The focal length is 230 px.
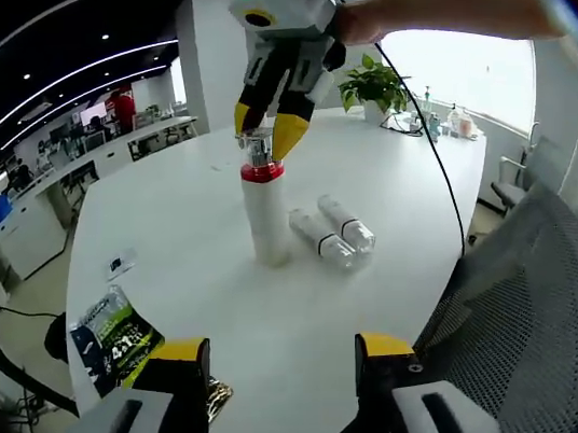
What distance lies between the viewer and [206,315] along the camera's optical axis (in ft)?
0.740

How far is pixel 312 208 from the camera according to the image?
39.3cm

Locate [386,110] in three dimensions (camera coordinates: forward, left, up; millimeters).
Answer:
(966, -481, 530)

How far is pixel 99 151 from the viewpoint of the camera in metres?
1.854

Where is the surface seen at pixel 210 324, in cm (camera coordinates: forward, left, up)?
(21.5, 8.4, -11.6)

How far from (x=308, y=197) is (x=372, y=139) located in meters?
0.520

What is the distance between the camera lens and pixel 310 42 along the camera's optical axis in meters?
0.164

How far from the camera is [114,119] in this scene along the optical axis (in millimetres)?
3002

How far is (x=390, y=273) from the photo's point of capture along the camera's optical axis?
26.0 cm

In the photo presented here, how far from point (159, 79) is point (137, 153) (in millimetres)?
2666

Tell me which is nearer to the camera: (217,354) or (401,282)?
(217,354)

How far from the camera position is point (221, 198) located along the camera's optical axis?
449mm

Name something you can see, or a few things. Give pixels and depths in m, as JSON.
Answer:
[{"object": "glossy white table", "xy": [193, 242], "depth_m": 0.336}]

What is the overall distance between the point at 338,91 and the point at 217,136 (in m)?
2.154

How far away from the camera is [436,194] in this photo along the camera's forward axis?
0.422m

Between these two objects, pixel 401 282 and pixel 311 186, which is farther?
pixel 311 186

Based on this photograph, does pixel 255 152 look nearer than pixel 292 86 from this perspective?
No

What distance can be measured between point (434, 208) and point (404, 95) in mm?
906
